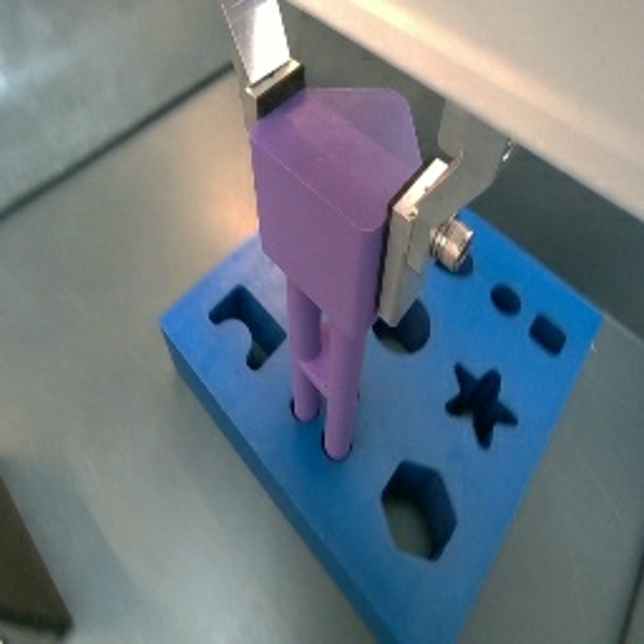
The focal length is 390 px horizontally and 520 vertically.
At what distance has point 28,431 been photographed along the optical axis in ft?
0.91

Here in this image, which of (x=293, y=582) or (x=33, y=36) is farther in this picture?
(x=33, y=36)

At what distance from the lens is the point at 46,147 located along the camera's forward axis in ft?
1.24

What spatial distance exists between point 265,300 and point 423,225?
175mm

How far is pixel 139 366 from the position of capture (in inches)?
11.88

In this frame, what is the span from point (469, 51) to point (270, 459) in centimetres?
18.8

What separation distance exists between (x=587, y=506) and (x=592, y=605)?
0.05m

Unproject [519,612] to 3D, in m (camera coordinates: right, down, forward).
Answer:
(0.126, 0.134, 0.239)

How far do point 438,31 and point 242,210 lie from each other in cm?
31.9

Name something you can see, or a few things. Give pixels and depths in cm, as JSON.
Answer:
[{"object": "peg", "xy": [328, 227], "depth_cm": 12.2}, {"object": "block", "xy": [366, 494], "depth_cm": 21.8}]

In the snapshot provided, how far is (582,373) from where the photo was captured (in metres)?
0.31

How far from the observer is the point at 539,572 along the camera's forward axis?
24.9 centimetres

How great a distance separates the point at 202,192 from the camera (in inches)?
15.21

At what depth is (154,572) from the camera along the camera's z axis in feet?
0.79

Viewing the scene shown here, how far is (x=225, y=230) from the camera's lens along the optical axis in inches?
14.41

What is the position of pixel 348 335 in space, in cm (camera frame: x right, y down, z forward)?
(1.2, 0.4, 14.1)

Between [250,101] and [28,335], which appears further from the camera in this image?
[28,335]

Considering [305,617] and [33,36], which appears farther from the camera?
[33,36]
